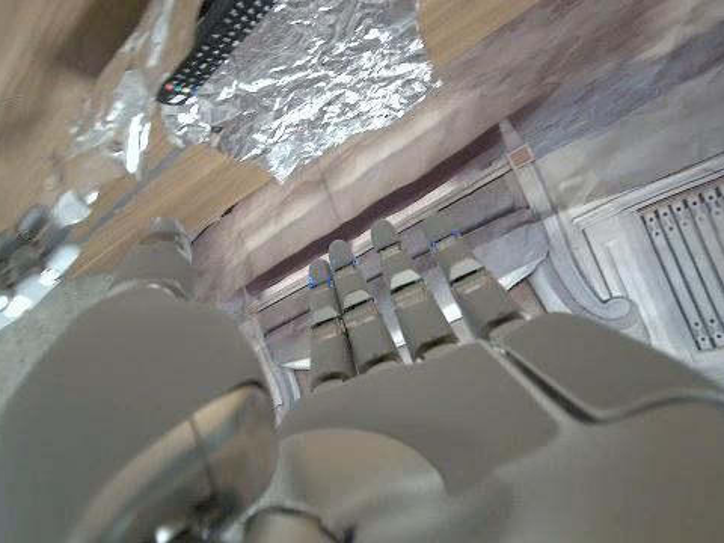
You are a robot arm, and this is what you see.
What's farther from the viewpoint: the spot at column 29, row 338 or the spot at column 578, row 92?
I think the spot at column 29, row 338.
is the spot at column 306, row 210 behind the spot at column 687, row 61 depth-wise
Return a boolean.
true
Is the spot at column 602, row 175 more remote from the camera than the spot at column 245, row 233? Return a boolean.
false
What distance separates the spot at column 151, row 192 from the camera (centimetres)?
The camera is 54.1 cm from the spot at column 151, row 192.
How far does the spot at column 687, row 61 sit from the spot at column 151, row 192 (centimetres)?
Best guess: 75.0 cm.
